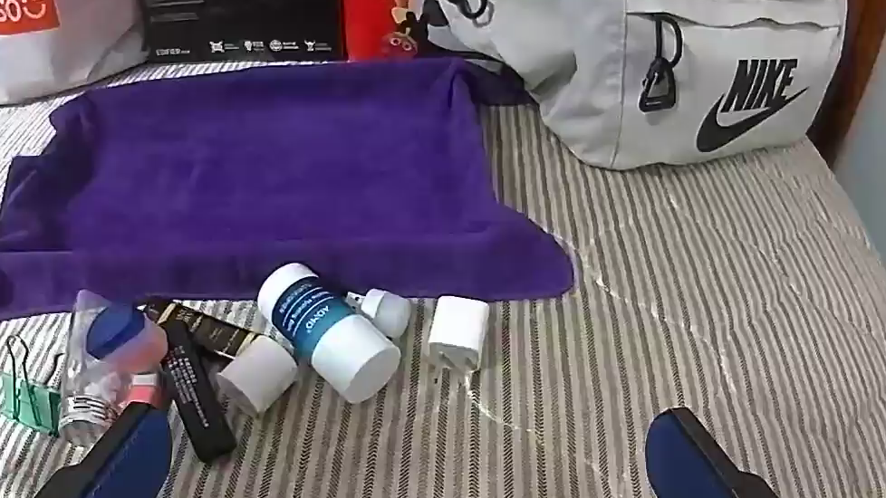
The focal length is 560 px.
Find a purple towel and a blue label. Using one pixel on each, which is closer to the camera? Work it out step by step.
Purple towel: pixel (169, 186), depth ≈ 38.3 cm
Blue label: pixel (305, 309), depth ≈ 27.0 cm
Depths: 27.0 < 38.3
Closer to the camera: blue label
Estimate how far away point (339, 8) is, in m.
0.48
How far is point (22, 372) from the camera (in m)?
0.27
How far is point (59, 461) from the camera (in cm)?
23.8
